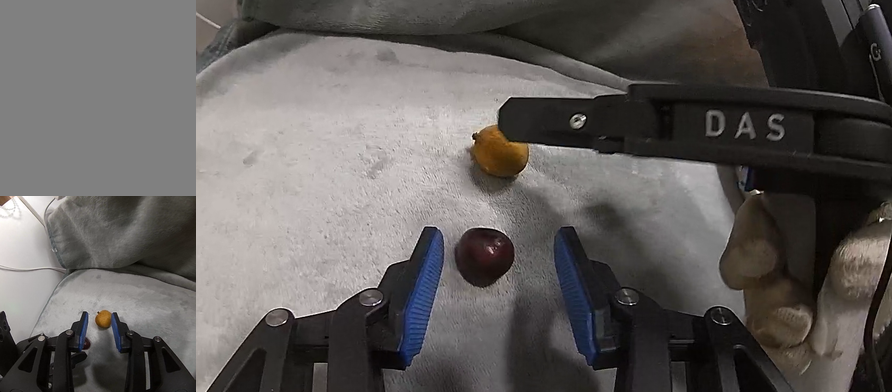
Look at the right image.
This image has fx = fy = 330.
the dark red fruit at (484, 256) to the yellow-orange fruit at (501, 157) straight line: 5 cm.
